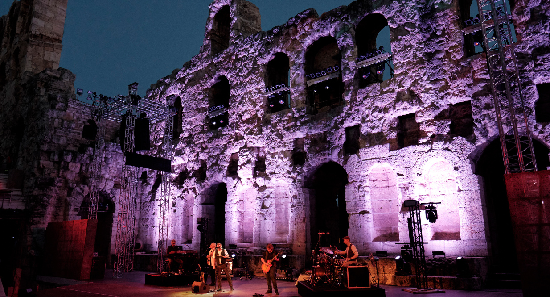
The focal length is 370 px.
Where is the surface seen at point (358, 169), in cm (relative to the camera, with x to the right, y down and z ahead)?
(266, 68, 1164)

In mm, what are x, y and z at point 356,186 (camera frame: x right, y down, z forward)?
(2589, 1185, 11578)

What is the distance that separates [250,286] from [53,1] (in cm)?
1920

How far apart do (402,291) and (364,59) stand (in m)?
7.29

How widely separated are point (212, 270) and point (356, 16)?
9464 millimetres

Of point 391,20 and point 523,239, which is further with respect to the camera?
point 391,20

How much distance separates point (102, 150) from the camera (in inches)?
620

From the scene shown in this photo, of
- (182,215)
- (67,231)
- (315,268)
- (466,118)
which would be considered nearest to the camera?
(315,268)

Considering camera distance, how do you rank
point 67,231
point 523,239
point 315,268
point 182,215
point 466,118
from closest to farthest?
point 523,239 < point 315,268 < point 466,118 < point 67,231 < point 182,215

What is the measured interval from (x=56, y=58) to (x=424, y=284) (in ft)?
67.2

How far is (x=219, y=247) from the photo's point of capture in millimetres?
9641

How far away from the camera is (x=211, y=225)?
1603 centimetres

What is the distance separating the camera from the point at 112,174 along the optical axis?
1814cm

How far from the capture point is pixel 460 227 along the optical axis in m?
9.63

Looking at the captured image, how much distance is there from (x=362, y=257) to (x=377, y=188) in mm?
2143

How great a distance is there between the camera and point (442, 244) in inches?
385

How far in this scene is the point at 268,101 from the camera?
48.3 feet

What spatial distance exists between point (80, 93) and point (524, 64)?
16.5 meters

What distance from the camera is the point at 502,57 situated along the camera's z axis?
844 cm

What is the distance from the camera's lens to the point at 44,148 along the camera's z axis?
16266mm

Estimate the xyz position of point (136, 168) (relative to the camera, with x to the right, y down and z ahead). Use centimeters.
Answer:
(-690, 97, 1817)

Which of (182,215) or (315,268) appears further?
(182,215)

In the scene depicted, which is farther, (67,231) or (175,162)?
(175,162)
